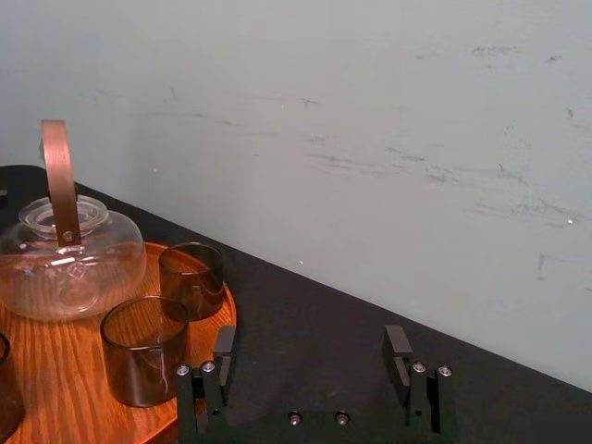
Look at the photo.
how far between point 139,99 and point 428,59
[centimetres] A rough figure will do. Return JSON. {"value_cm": 45}
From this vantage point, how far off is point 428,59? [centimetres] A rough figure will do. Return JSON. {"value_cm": 35}
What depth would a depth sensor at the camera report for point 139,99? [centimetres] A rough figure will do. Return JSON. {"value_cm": 58}
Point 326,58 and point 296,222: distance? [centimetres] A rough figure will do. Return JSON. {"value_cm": 20}
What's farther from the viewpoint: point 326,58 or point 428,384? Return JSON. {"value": "point 326,58"}
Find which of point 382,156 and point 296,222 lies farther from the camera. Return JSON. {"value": "point 296,222"}
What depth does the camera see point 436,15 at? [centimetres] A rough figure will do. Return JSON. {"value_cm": 34}
